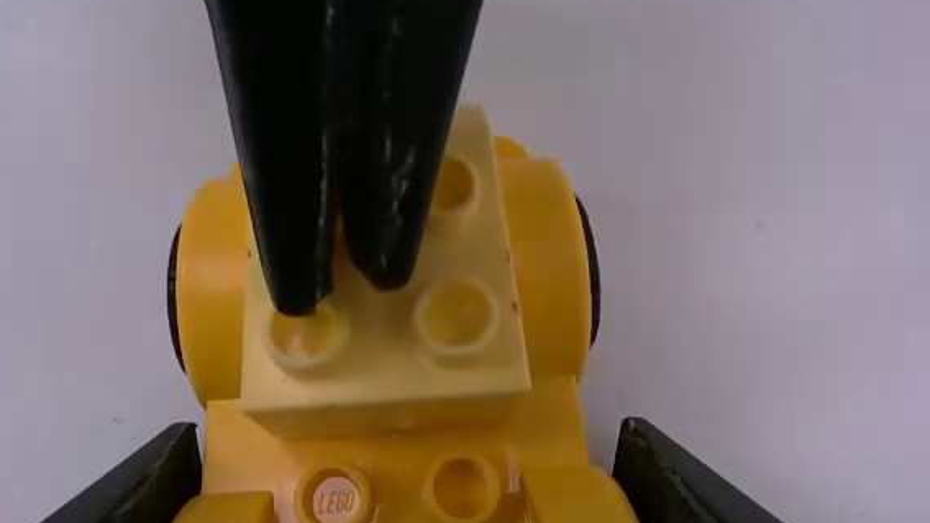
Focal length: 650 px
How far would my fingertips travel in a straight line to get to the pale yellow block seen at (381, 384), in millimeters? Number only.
27

